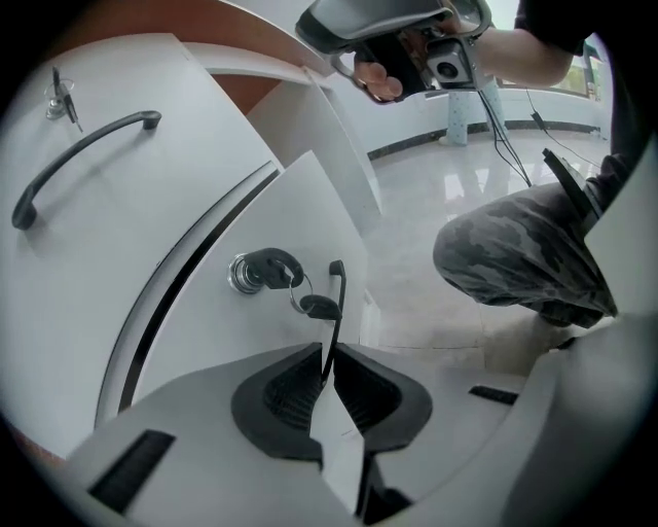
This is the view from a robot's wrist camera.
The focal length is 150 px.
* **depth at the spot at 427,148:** 1079 mm
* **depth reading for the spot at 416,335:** 387 mm
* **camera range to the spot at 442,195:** 662 mm
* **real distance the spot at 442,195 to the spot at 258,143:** 868 mm
